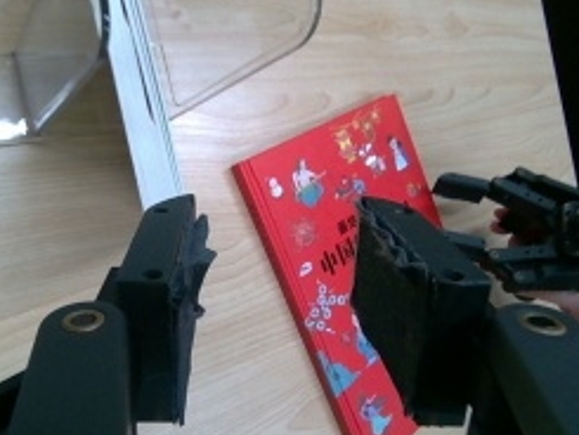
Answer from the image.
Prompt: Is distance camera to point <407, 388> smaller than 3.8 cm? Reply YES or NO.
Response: NO

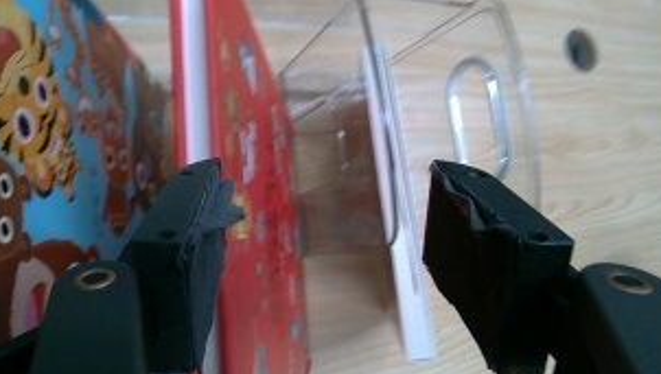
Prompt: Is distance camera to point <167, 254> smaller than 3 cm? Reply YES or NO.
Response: NO

